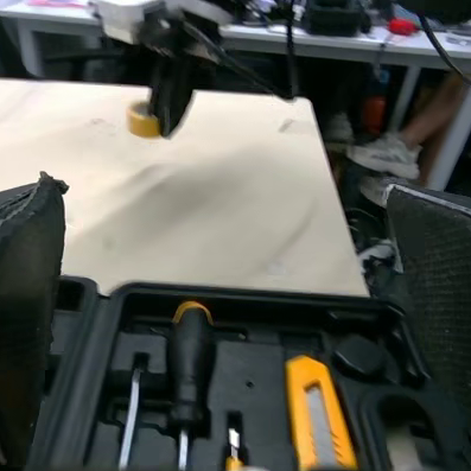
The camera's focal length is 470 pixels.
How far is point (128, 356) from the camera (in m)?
0.259
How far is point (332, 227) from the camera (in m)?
0.431
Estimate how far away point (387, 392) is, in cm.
23.5
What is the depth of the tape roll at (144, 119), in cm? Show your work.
True span ~ 2.8 cm
Opposite edges: (127, 119), (157, 119)
Span in pixels = 157 - 127 = 30 px
Distance from the camera = focal length * true span / span in pixels = 470 * 2.8 / 30 = 43.9 cm
